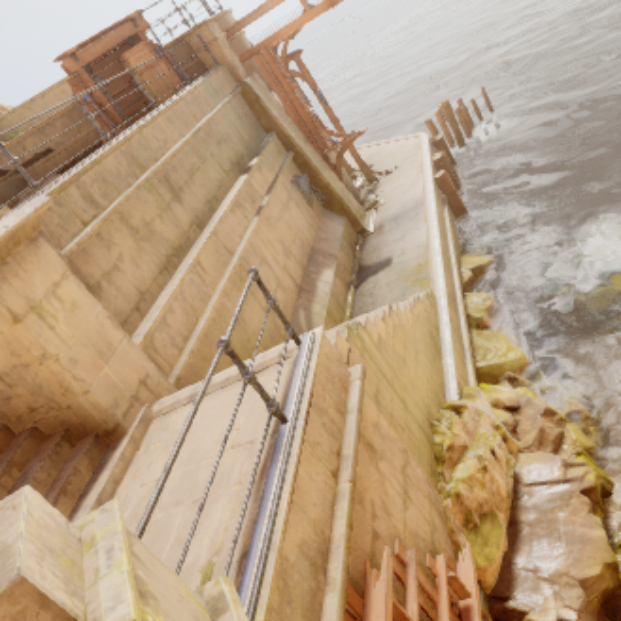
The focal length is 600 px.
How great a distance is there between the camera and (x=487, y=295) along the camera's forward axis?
532 inches

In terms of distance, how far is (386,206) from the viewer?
59.0 feet

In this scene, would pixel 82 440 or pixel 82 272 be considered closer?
pixel 82 440

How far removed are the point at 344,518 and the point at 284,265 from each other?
27.8 ft

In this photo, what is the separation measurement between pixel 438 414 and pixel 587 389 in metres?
3.49

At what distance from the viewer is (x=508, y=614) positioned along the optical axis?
22.7 ft

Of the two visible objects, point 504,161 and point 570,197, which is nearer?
point 570,197

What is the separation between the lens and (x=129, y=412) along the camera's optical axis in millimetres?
6867

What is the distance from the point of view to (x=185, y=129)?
12.1 m

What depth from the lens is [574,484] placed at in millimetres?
8098

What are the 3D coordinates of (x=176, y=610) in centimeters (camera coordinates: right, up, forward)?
(-50, -112, 244)

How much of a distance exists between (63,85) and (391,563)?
1902 centimetres

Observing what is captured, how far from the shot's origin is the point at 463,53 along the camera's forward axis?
39.7 metres

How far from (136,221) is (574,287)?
955cm

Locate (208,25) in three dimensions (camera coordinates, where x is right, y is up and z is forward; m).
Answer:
(-2.55, 7.25, 14.89)

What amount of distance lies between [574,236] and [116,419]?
42.8 feet

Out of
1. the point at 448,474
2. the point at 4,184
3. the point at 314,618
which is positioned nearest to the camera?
the point at 314,618

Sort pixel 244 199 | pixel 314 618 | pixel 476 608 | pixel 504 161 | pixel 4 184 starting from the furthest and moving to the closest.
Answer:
pixel 504 161 > pixel 4 184 > pixel 244 199 > pixel 476 608 > pixel 314 618

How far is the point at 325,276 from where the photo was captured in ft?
46.1

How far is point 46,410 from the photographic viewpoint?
6604 mm

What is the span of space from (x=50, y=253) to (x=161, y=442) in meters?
2.38

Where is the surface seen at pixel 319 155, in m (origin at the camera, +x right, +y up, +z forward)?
(0.31, 4.52, 17.08)
